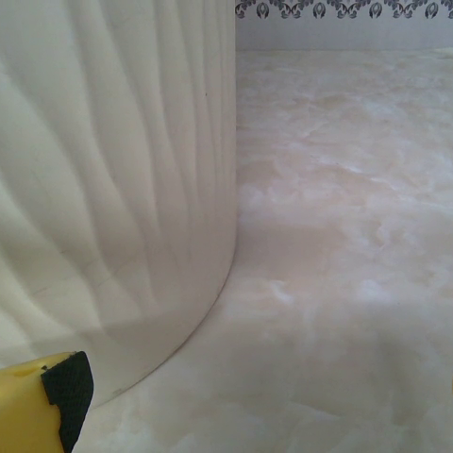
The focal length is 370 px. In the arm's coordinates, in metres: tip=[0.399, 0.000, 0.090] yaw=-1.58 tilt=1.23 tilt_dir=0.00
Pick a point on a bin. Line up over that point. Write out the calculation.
Bin: pixel (91, 189)
Where the gripper would land: below the image
Gap right in the image ~ -0.045 m
Gap up in the image ~ 0.033 m
Image right, in the arm's axes = (cos(yaw), sin(yaw)) = (cos(-1.58), sin(-1.58)) = (-0.009, -1.000)
Image up, in the arm's axes = (-sin(yaw), cos(yaw)) = (1.000, -0.009)
Move = gap right * image right + gap up * image up = -0.045 * (-0.009, -1.000) + 0.033 * (1.000, -0.009) = (0.033, 0.045) m
New position = tip + move = (0.399, 0.000) + (0.033, 0.045) = (0.432, 0.045) m
Length of the move = sqrt(0.033**2 + 0.045**2) = 0.056 m
Already lined up (within 0.02 m)? 0.056 >= 0.02, so no
